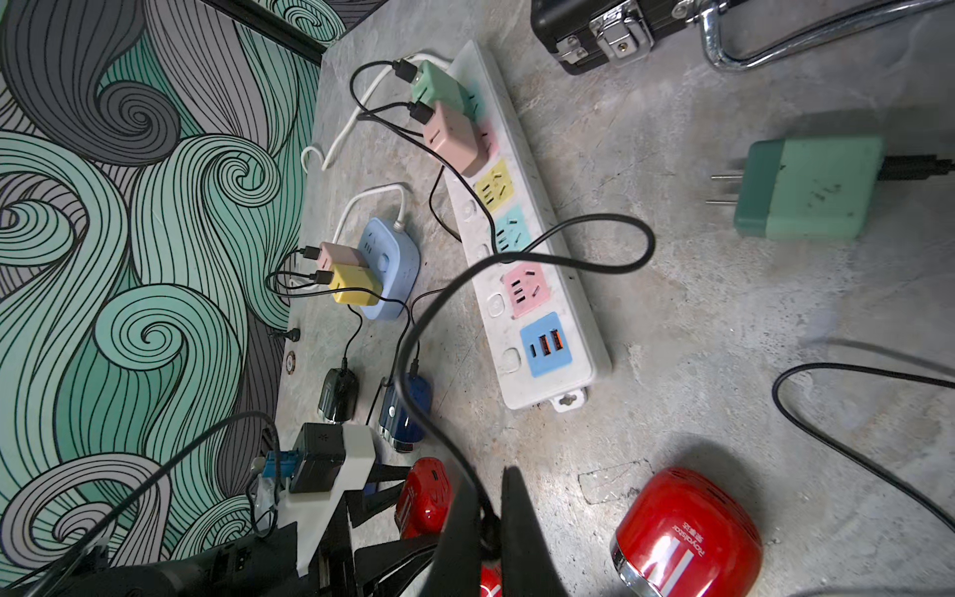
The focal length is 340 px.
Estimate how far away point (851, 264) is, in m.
0.159
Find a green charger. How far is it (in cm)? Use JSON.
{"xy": [811, 179], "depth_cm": 15.2}
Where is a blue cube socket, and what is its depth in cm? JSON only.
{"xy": [542, 337], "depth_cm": 23.3}
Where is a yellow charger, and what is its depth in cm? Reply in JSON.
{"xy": [353, 276], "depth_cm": 35.8}
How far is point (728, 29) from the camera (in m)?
0.199
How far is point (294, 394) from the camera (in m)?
0.582
